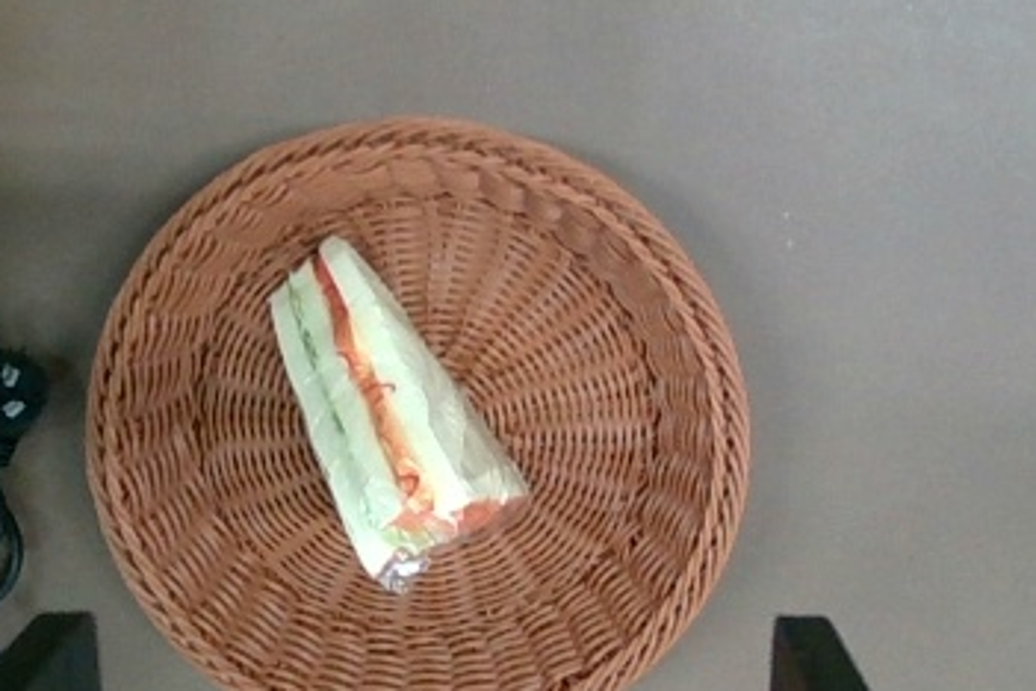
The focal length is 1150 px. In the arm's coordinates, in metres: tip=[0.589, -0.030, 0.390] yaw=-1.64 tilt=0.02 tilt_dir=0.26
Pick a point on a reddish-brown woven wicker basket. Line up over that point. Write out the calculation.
Reddish-brown woven wicker basket: pixel (538, 279)
Going straight down, the gripper lands at: (506, 258)
Gap right in the picture ~ 0.015 m
Gap up in the picture ~ -0.010 m
Picture right, in the arm's axes = (cos(yaw), sin(yaw)) = (cos(-1.64), sin(-1.64)) = (-0.069, -0.998)
Picture up, in the arm's axes = (-sin(yaw), cos(yaw)) = (0.998, -0.069)
Move = gap right * picture right + gap up * picture up = 0.015 * (-0.069, -0.998) + (-0.010) * (0.998, -0.069) = (-0.011, -0.014) m
Goal = tip + move = (0.589, -0.030) + (-0.011, -0.014) = (0.578, -0.044) m
Distance to move = sqrt((-0.011)**2 + (-0.014)**2) = 0.018 m
Lined up to begin with (within 0.02 m)? 0.018 < 0.02, so yes
